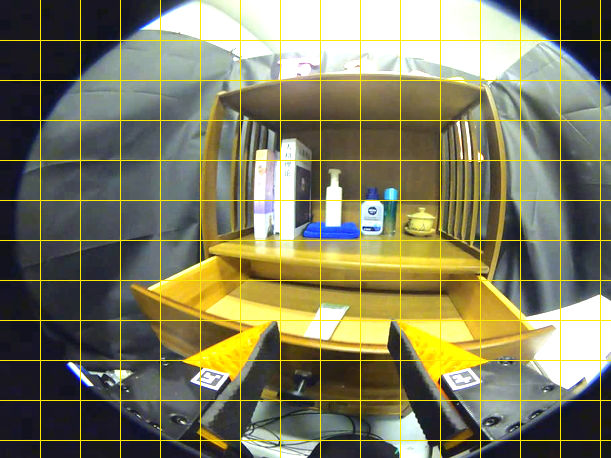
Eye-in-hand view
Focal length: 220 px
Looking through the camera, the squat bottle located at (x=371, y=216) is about fifty-four centimetres away.
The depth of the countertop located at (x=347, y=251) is forty centimetres.
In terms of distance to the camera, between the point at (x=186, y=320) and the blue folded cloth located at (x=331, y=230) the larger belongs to the blue folded cloth located at (x=331, y=230).
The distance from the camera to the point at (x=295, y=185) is fifty centimetres.
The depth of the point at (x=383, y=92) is thirty-five centimetres.
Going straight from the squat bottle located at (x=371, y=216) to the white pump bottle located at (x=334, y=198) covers eleven centimetres.
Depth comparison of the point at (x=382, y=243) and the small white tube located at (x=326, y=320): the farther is the point at (x=382, y=243).
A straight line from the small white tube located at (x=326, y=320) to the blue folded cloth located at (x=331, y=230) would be twenty-five centimetres long.
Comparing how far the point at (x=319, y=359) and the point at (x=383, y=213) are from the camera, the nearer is the point at (x=319, y=359).
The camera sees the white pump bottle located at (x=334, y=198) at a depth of fifty-seven centimetres.
